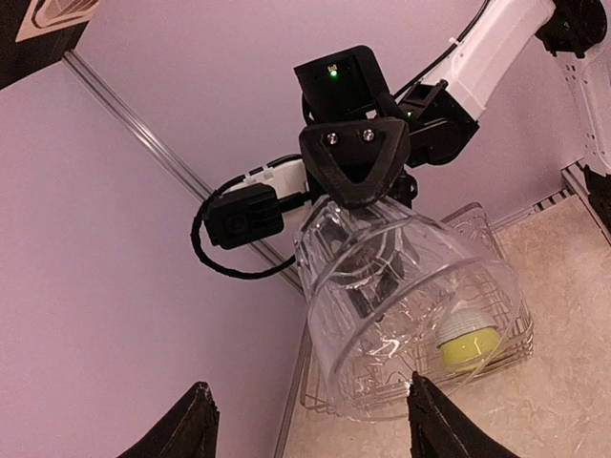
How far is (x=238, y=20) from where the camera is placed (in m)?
0.547

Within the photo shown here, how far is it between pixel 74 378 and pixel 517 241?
83.3 centimetres

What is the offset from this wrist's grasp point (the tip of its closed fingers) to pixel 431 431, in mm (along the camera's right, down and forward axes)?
(31, 2, -21)

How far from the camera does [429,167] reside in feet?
2.153

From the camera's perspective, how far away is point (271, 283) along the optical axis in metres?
0.872

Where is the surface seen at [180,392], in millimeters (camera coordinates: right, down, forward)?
(-233, 302, 546)

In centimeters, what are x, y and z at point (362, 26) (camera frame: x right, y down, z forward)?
(9.9, -36.2, 52.2)

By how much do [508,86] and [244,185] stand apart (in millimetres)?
558

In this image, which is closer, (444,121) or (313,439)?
(444,121)

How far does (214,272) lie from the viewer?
742 mm

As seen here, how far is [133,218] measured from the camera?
635 millimetres

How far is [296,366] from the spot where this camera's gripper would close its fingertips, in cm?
74.8

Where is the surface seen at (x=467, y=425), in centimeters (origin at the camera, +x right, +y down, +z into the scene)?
(3.7, 4.5, 6.3)

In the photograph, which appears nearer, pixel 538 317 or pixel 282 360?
pixel 538 317

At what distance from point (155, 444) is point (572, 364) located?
0.527m

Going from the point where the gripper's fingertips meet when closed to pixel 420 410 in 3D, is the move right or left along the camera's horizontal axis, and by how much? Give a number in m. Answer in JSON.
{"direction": "right", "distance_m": 0.031}

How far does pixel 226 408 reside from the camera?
602 mm

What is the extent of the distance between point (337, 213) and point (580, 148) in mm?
715

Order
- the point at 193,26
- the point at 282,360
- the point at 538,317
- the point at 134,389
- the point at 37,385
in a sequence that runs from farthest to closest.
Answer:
the point at 282,360 > the point at 193,26 > the point at 134,389 > the point at 538,317 > the point at 37,385

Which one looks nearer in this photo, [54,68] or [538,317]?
[538,317]

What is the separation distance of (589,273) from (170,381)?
757mm

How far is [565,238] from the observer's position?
0.495m

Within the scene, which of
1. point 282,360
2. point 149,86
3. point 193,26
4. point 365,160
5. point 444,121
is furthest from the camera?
point 282,360

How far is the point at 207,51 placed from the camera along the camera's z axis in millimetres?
596

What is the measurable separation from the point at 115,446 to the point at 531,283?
75.3 cm

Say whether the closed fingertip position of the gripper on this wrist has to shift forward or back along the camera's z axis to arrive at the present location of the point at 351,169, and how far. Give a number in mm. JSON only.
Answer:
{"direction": "forward", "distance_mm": 98}

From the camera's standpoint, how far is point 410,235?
12.6 cm
